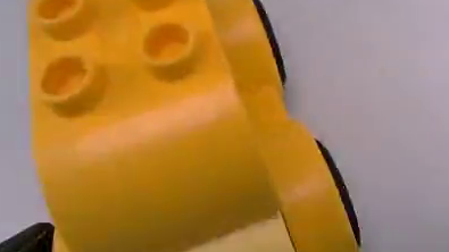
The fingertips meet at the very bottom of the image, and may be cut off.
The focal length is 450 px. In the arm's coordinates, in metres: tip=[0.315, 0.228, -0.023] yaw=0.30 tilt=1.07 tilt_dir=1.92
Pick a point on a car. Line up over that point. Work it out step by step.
Car: pixel (169, 147)
Where the gripper would land: (276, 245)
Gap right in the image: about -0.012 m
Gap up in the image: about 0.006 m
Image right, in the arm's axes = (cos(yaw), sin(yaw)) = (cos(0.30), sin(0.30)) = (0.955, 0.296)
Image up, in the arm's axes = (-sin(yaw), cos(yaw)) = (-0.296, 0.955)
Move = gap right * image right + gap up * image up = -0.012 * (0.955, 0.296) + 0.006 * (-0.296, 0.955) = (-0.013, 0.002) m
Target = tip + move = (0.315, 0.228) + (-0.013, 0.002) = (0.302, 0.230) m
Distance to move = sqrt((-0.013)^2 + 0.002^2) = 0.013 m
Lined up before moving (within 0.02 m)? 0.013 < 0.02, so yes
